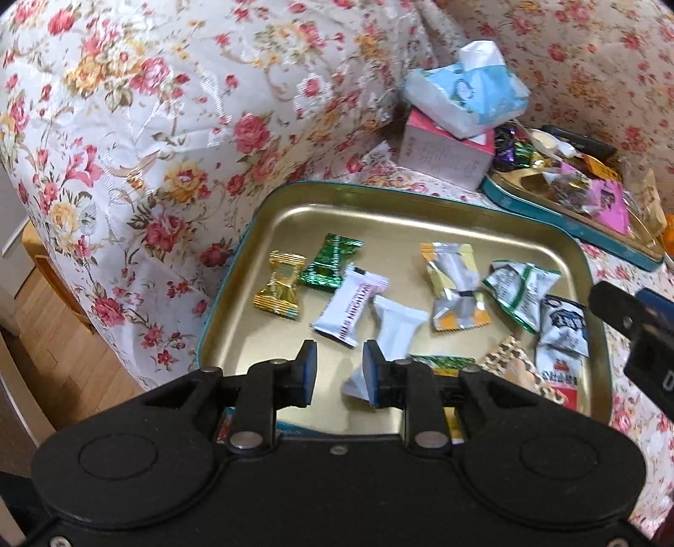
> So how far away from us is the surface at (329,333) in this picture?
Approximately 216 mm.
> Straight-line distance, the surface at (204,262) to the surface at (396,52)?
Approximately 290 mm.
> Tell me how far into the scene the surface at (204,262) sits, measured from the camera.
Approximately 210 mm.
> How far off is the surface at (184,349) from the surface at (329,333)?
Approximately 106 mm.
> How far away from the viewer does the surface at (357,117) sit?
Approximately 272 mm.
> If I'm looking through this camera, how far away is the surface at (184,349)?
Approximately 202 mm.
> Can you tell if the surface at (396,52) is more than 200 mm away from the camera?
Yes.
